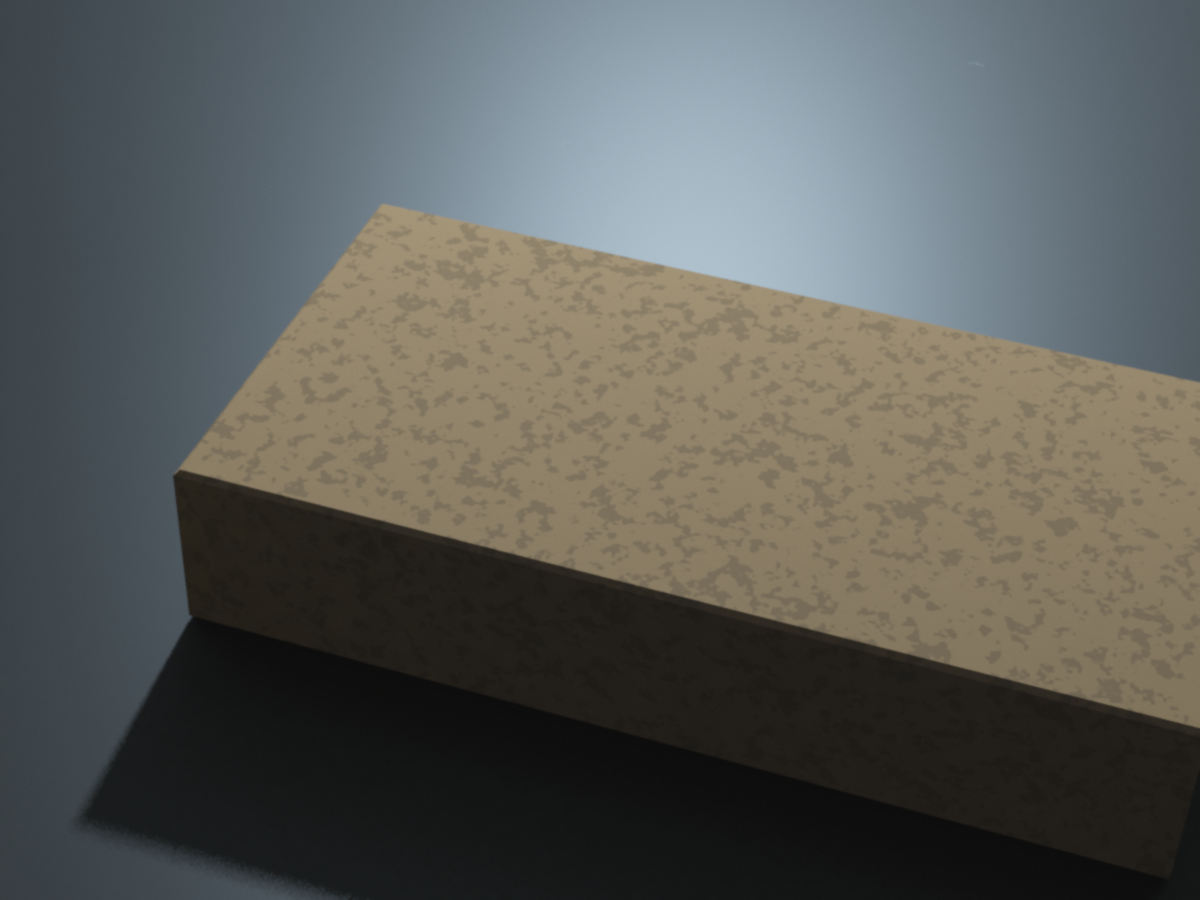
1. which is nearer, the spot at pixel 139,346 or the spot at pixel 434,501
Going with the spot at pixel 434,501.
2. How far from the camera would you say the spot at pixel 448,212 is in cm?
Roughly 44.2 centimeters from the viewpoint.
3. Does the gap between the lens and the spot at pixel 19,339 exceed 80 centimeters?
No.
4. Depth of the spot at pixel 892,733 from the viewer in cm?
Around 32.1 centimeters.
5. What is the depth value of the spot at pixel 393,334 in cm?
36.4 centimeters from the camera.
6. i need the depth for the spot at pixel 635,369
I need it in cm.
I'd estimate 35.8 centimeters.
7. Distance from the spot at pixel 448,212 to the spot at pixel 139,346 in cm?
approx 6.7 centimeters
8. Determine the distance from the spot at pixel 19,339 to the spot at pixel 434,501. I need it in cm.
Somewhere around 11.0 centimeters.
